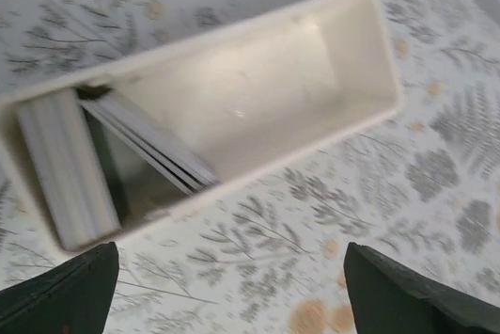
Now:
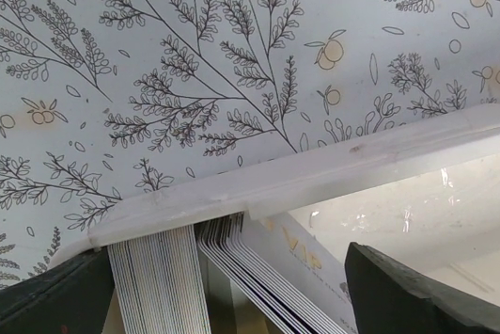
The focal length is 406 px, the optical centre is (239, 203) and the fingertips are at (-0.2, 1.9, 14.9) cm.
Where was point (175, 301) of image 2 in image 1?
[69, 143]
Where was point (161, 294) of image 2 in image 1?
[58, 138]
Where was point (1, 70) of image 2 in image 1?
out of view
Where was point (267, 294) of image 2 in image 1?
[135, 136]
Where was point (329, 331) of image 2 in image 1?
[184, 161]
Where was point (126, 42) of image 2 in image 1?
[14, 6]
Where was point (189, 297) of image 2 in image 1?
[79, 140]
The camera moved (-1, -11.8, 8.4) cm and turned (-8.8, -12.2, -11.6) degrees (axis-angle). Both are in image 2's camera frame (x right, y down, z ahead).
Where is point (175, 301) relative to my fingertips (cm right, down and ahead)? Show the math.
Match in image 1: (69, 143)
Lens distortion: small
With the camera's turn undone = (69, 143) rotated by (8.8, 12.2, 11.6) degrees = (180, 59)
Disparity in y = 59 - 301 = -242 px
Pixels from centre = 59 - 203 = -144 px
Depth = (focal length · move down - pixels from centre · move ahead) / disparity = (406 · (-11.8) - (-144) · 8.4) / (-242) = (-4790.8 - (-1209.6)) / (-242) = -3581.2 / (-242) = 14.8 cm
Right of the camera = (x - centre x) · depth / focal length = (175 - 239) · 14.8 / 406 = -2.3 cm
Down from the camera = (y - centre y) · depth / focal length = (301 - 203) · 14.8 / 406 = 3.6 cm
From the fingertips = (right, down, depth) - fingertips = (-2.3, 3.6, 14.8) - (-0.2, 1.9, 14.9) = (-2.1, 1.7, -0.1) cm
Between the fingers? maybe
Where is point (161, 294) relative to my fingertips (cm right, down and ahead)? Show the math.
Match in image 1: (58, 138)
Lens distortion: small
With the camera's turn undone = (58, 138) rotated by (8.8, 12.2, 11.6) degrees = (170, 52)
Disparity in y = 52 - 294 = -242 px
Pixels from centre = 52 - 203 = -151 px
Depth = (focal length · move down - pixels from centre · move ahead) / disparity = (406 · (-11.8) - (-151) · 8.4) / (-242) = (-4790.8 - (-1268.4)) / (-242) = -3522.4 / (-242) = 14.6 cm
Right of the camera = (x - centre x) · depth / focal length = (161 - 239) · 14.6 / 406 = -2.8 cm
Down from the camera = (y - centre y) · depth / focal length = (294 - 203) · 14.6 / 406 = 3.3 cm
From the fingertips = (right, down, depth) - fingertips = (-2.8, 3.3, 14.6) - (-0.2, 1.9, 14.9) = (-2.6, 1.4, -0.3) cm
Between the fingers? maybe
